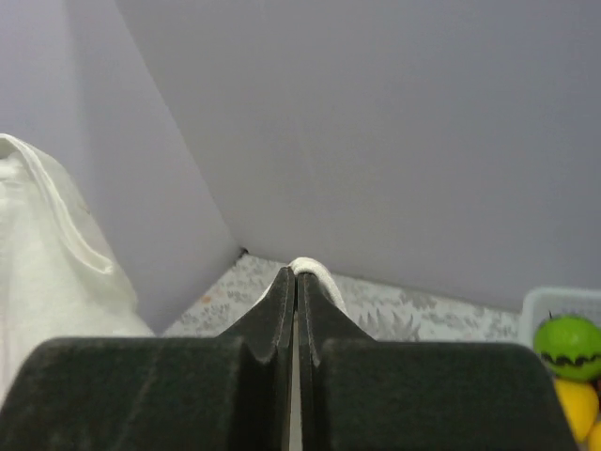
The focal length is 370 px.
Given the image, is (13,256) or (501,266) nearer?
(13,256)

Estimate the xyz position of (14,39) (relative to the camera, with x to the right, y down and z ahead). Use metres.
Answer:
(-0.536, -0.355, 0.685)

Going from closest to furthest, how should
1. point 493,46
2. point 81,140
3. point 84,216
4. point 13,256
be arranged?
point 13,256
point 84,216
point 493,46
point 81,140

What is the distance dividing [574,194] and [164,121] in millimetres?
874

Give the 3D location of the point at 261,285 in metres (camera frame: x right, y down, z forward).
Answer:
(-0.103, 0.145, 0.965)

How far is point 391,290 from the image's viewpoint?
2.646 feet

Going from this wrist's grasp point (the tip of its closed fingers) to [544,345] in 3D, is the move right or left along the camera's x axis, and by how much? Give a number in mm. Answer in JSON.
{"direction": "right", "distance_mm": 321}

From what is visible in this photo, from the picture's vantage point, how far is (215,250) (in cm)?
110.0

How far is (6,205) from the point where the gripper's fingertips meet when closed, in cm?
21.6

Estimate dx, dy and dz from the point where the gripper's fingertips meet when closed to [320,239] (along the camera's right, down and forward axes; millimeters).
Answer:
(50, 4, 757)

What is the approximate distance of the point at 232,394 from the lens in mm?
34

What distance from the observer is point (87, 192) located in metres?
0.811

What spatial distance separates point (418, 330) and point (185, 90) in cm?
73.8

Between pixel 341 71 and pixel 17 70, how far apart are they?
61.1 cm

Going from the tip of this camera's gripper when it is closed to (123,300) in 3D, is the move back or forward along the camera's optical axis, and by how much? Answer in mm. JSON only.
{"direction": "forward", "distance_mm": 104}

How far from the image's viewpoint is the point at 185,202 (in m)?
1.004

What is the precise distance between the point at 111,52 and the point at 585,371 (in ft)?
3.378

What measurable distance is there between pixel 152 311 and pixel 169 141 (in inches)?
17.49

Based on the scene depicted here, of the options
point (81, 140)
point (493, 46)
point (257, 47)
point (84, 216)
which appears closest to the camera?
point (84, 216)

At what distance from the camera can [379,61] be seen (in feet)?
1.878

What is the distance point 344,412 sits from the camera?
1.21 inches

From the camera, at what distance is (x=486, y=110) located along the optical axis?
1.723 feet

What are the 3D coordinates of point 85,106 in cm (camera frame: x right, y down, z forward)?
(-46.4, -26.5, 78.8)

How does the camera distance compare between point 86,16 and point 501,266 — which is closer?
point 501,266

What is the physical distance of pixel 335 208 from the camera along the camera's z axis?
0.815 meters

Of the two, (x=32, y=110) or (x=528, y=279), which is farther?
(x=32, y=110)
